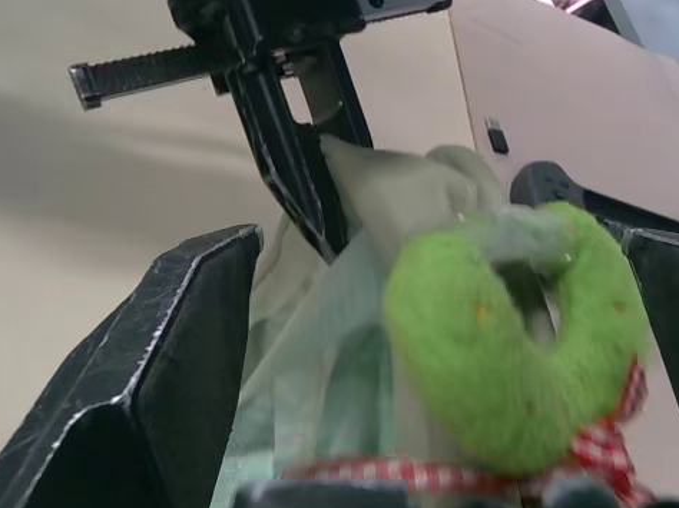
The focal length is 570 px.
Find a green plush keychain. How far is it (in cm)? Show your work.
Position in the image: (514, 399)
Edges: (481, 218), (563, 456)
Span in pixels = sqrt((563 - 481)**2 + (456 - 218)**2) = 252 px
Actual span ~ 4.3 cm
Distance = focal length * actual span / span in pixels = 570 * 4.3 / 252 = 9.7 cm
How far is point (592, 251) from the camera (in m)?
0.12
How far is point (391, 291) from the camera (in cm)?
9.8
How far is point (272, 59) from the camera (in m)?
0.16
